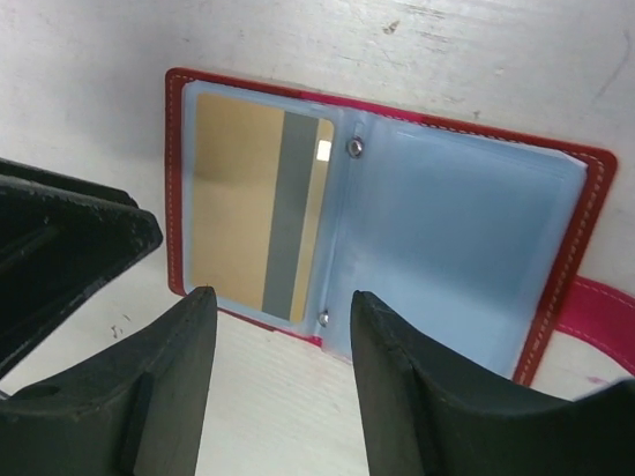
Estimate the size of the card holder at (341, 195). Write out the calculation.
Physical size: about 16.1 cm
Edge pixels: (168, 192), (574, 273)
Apparent size = sqrt((574 - 168)^2 + (273 - 192)^2) = 414 px
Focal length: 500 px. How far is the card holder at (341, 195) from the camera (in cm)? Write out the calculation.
Distance = focal length * physical size / apparent size = 500 * 16.1 / 414 = 19.4 cm
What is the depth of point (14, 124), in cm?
24.9
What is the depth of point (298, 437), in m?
0.25
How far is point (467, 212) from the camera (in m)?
0.16
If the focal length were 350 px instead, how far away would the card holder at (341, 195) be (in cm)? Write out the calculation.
Distance = focal length * physical size / apparent size = 350 * 16.1 / 414 = 13.6 cm
